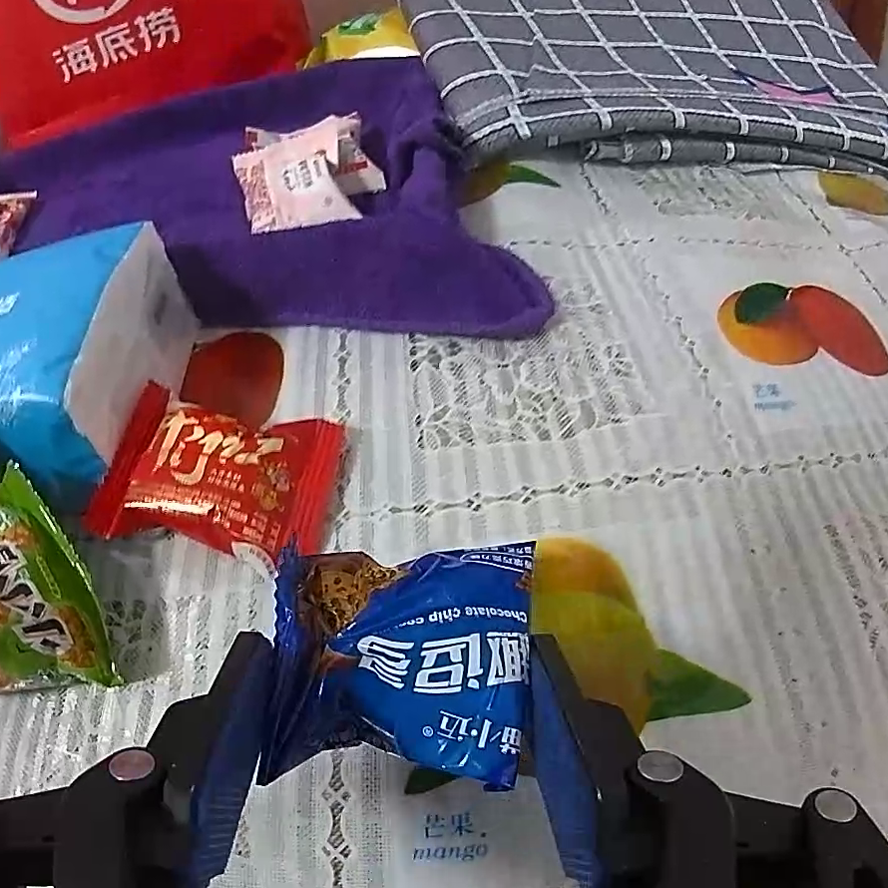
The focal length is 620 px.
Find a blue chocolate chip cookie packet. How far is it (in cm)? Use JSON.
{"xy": [409, 661], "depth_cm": 10.5}
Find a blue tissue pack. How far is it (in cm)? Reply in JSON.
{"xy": [54, 336], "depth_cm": 15.7}
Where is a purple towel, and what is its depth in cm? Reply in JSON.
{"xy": [403, 264], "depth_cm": 20.2}
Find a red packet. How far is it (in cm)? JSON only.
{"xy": [242, 490], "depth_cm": 16.5}
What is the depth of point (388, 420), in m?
0.197
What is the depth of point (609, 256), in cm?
22.9
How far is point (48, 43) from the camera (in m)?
0.278
